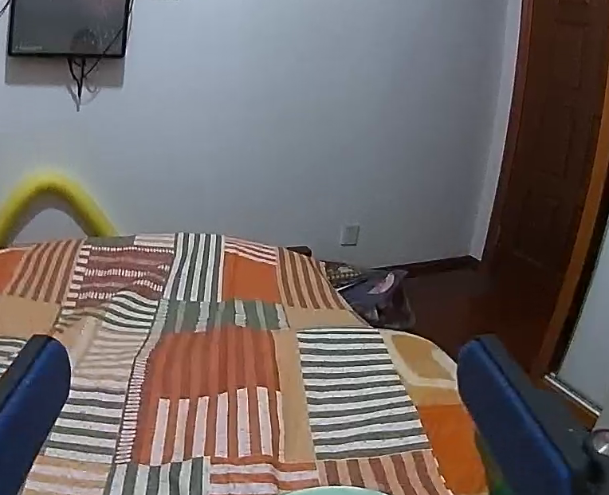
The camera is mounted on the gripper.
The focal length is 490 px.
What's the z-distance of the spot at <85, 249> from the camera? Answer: ~0.94 m
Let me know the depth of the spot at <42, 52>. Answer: ~1.28 m
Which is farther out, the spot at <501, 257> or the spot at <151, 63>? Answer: the spot at <501, 257>
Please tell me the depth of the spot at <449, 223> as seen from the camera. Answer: ~2.50 m
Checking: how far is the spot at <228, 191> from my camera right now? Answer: ~1.84 m
